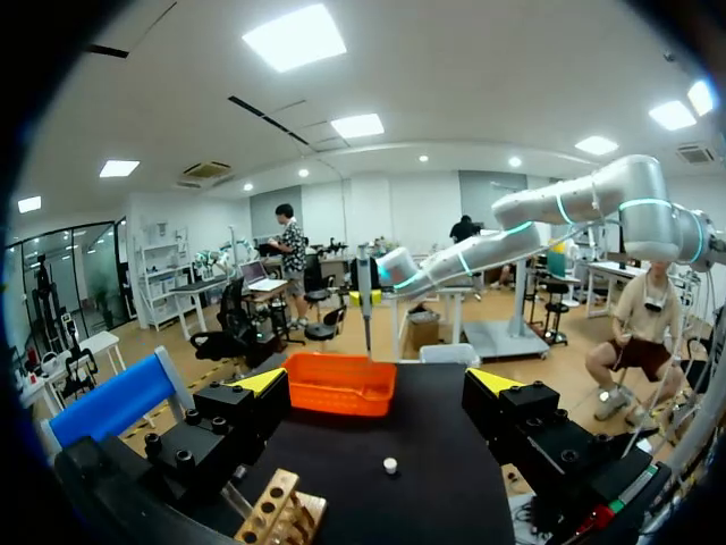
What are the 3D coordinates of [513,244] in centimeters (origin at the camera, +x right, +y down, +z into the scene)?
(37.6, -10.6, 57.0)

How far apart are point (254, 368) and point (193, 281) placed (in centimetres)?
325.2

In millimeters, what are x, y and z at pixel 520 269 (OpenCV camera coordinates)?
(1424, -138, 2050)

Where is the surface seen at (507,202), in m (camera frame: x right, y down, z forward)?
(0.346, -0.211, 0.533)

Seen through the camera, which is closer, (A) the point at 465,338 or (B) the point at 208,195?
(A) the point at 465,338

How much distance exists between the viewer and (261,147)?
2805mm

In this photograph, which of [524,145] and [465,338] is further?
[524,145]

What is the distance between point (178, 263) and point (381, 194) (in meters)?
4.497

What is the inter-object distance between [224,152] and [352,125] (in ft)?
6.221

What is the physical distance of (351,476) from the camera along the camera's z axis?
1.096 ft

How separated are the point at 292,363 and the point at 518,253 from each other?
696 millimetres

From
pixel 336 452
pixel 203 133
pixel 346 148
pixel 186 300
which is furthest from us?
pixel 186 300

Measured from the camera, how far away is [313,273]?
12.876 feet

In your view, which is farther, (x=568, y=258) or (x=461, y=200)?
(x=461, y=200)

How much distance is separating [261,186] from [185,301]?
3.045m

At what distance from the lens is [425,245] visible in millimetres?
5127

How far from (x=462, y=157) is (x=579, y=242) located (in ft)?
10.814

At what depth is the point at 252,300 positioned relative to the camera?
178.5 centimetres

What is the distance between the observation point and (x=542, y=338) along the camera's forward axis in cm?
203.9

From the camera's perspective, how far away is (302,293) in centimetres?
299.1

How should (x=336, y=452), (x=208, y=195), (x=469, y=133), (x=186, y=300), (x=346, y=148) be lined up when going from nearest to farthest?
(x=336, y=452) → (x=469, y=133) → (x=346, y=148) → (x=186, y=300) → (x=208, y=195)

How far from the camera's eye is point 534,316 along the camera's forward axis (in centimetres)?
282.1

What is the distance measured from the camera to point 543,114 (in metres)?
1.782
